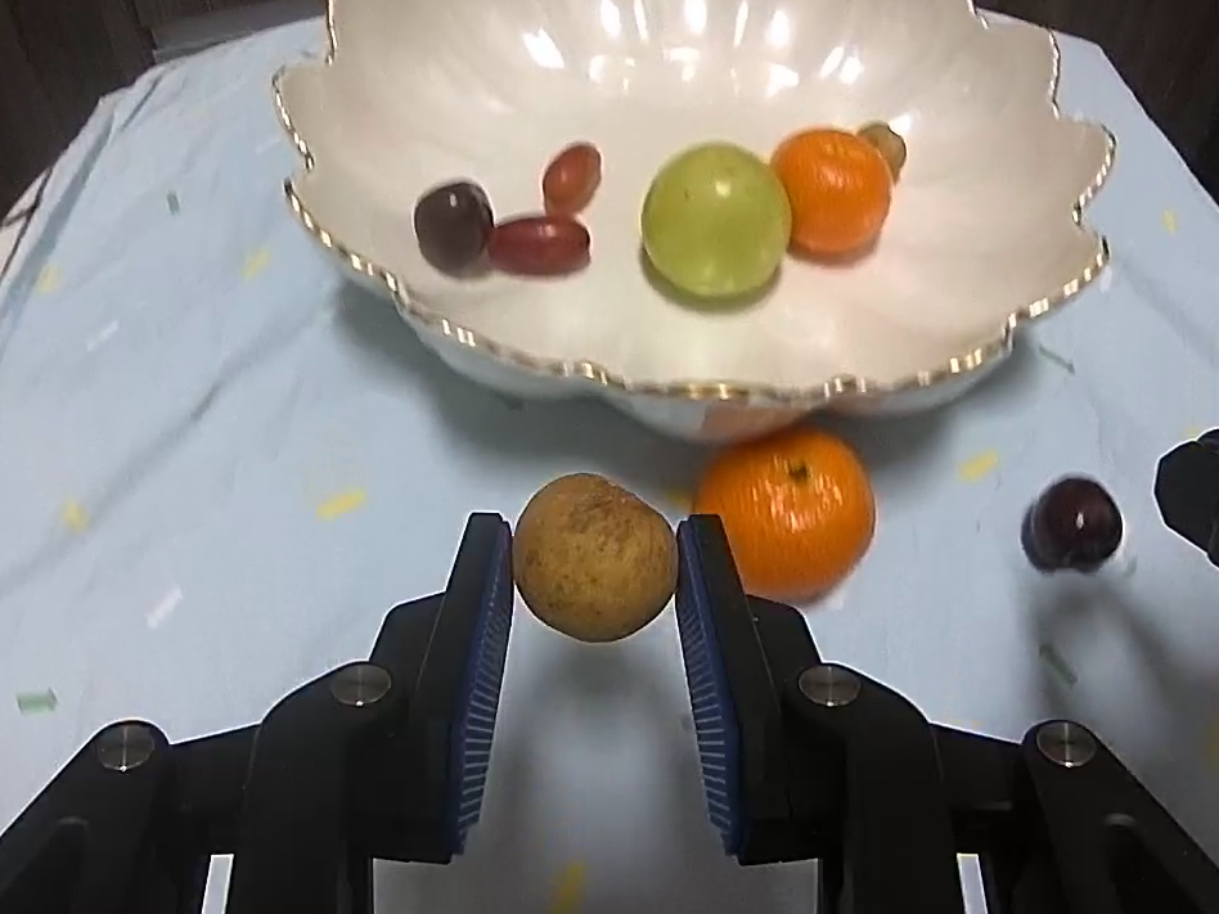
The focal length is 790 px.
> In terms of actual size, which is smaller: the small tan fruit at pixel (590, 545) or the green fruit at pixel (713, 221)?
The small tan fruit
> To head to the white scalloped bowl at pixel (677, 23), should the small tan fruit at pixel (590, 545) move down or up in the image?
Up
> Would getting the green fruit at pixel (713, 221) to the small tan fruit at pixel (590, 545) involve moving it closer to the camera or farther from the camera?
Closer
> Which direction in the image, down or up, should the green fruit at pixel (713, 221) be moved toward the white scalloped bowl at pixel (677, 23)?
Up
> From the camera's point of view, does the white scalloped bowl at pixel (677, 23) need to move closer or farther to get to the small tan fruit at pixel (590, 545)?
Closer
